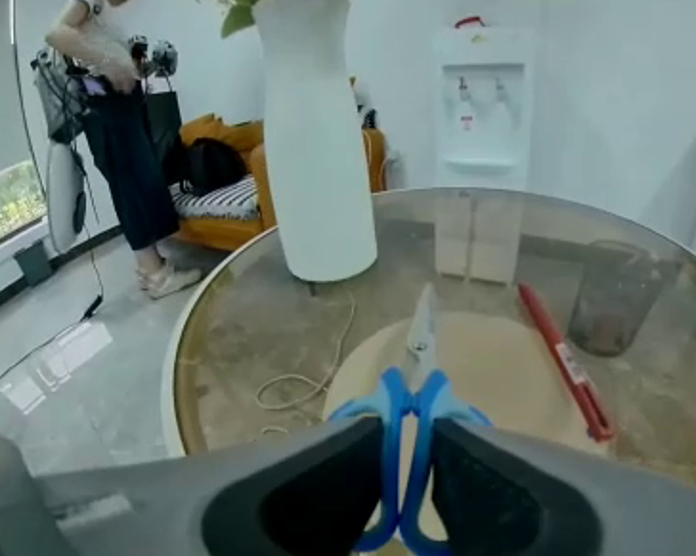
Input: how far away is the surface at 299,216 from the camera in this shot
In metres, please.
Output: about 0.249 metres
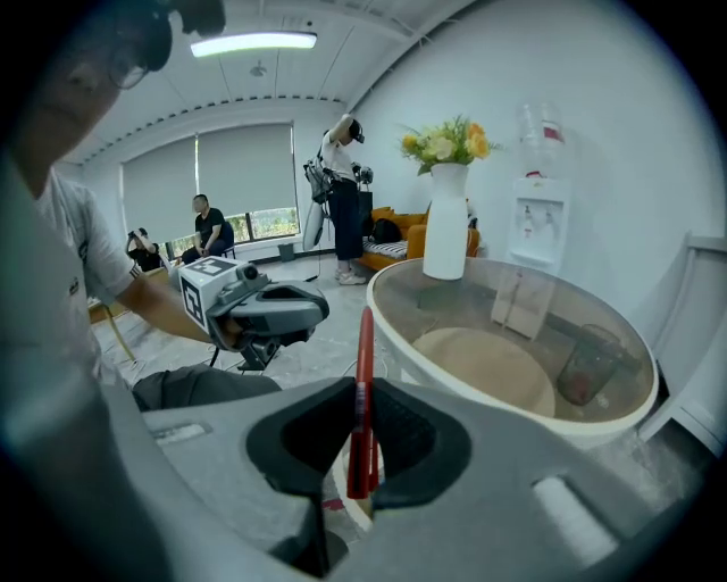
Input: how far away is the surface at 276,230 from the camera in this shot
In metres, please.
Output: about 2.943 metres
